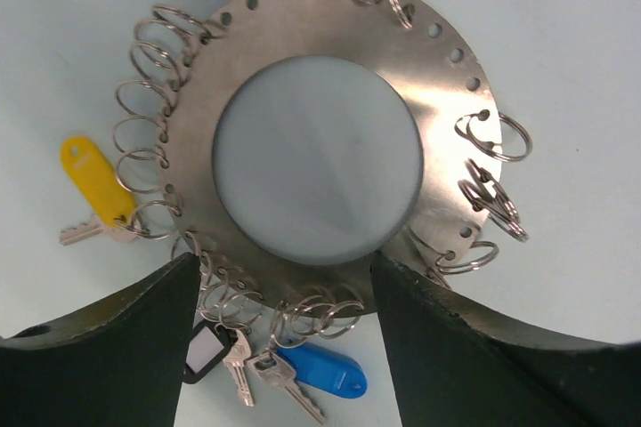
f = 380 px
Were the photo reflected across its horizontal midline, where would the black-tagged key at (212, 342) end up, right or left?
left
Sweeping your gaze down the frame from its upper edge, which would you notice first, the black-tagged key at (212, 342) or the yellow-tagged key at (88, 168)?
the yellow-tagged key
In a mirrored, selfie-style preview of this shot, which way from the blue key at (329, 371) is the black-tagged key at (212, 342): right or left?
right
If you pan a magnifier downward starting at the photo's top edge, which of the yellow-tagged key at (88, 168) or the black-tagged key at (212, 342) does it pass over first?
the yellow-tagged key
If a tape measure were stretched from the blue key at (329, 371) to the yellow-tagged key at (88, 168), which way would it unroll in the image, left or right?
left
